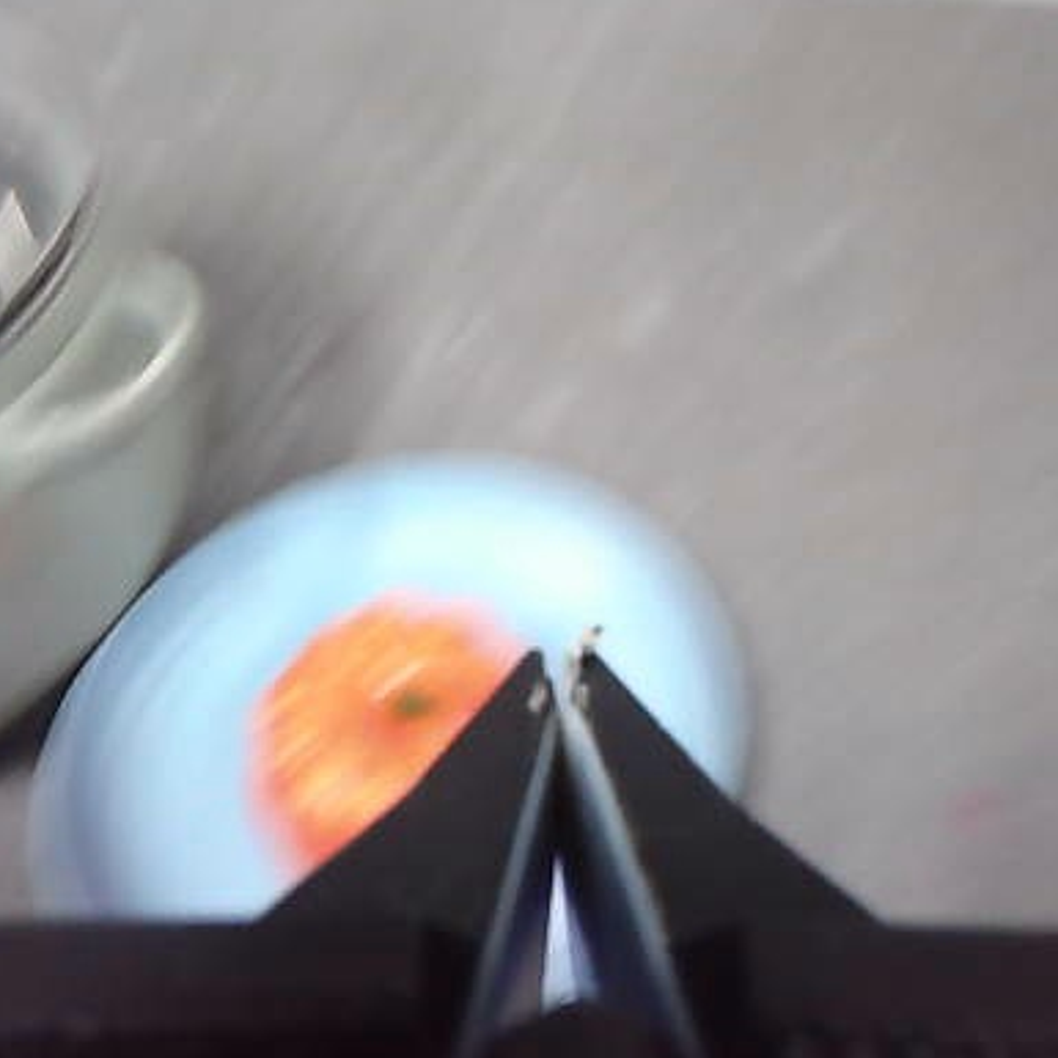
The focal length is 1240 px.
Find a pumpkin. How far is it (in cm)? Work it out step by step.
Position in the image: (380, 726)
Edges: (259, 827), (458, 603)
Apparent size = √((458 − 259)² + (827 − 603)²) = 300 px
Actual size ≈ 8.1 cm
Distance = focal length × actual size ÷ apparent size = 1240 × 8.1 ÷ 300 = 33.5 cm
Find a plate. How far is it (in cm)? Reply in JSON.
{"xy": [158, 751], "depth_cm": 39.1}
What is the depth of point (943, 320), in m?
0.52
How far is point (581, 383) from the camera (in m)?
0.51
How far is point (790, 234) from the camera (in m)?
0.57
